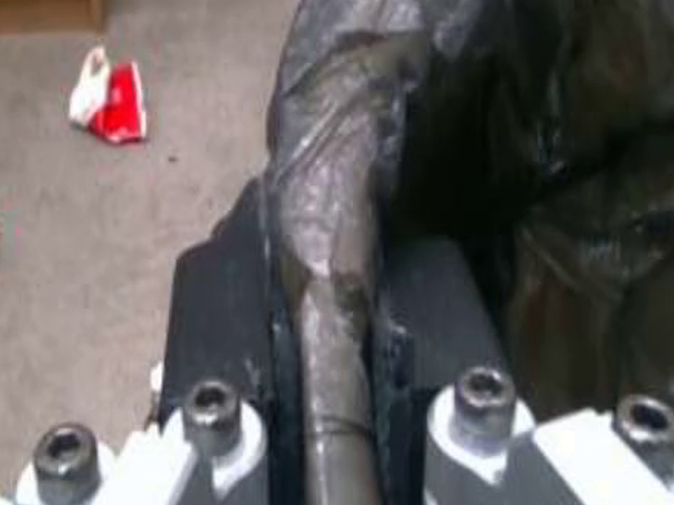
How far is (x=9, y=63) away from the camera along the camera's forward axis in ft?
3.808

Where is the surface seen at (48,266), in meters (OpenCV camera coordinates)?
(-0.339, 0.013, 0.858)

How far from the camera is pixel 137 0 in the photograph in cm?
132.6

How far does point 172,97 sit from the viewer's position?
1.116 metres

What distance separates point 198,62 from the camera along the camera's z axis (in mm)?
1191

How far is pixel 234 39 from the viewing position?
125.2 centimetres

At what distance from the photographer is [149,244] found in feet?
2.934

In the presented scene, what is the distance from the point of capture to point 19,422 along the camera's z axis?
2.320ft

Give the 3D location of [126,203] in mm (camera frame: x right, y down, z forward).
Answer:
(-269, -47, 944)

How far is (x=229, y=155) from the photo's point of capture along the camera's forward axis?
1.021m

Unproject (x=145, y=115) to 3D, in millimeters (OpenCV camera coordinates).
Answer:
(-278, -148, 1068)

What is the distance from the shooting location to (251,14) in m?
1.306
